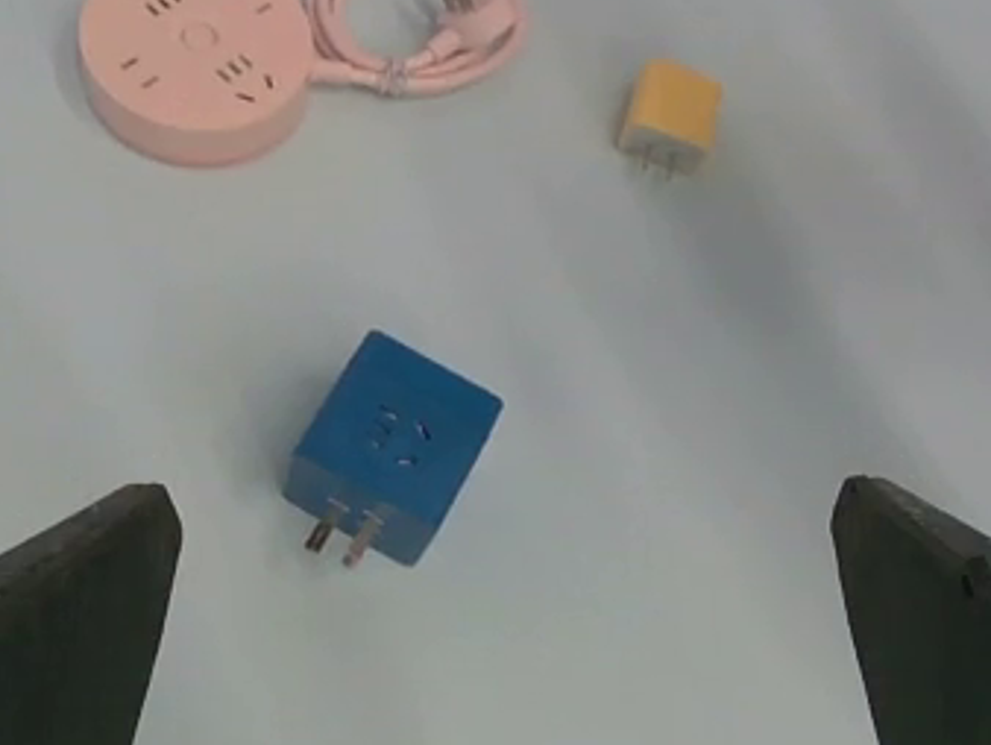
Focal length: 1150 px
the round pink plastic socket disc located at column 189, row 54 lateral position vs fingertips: 13.9 centimeters left.
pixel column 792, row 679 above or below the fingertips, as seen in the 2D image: Below.
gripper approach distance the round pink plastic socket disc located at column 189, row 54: 34.5 centimeters.
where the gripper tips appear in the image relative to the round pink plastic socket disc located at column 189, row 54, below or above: Below.
